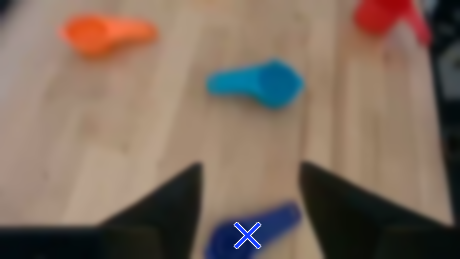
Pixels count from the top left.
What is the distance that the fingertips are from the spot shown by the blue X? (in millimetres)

203 millimeters

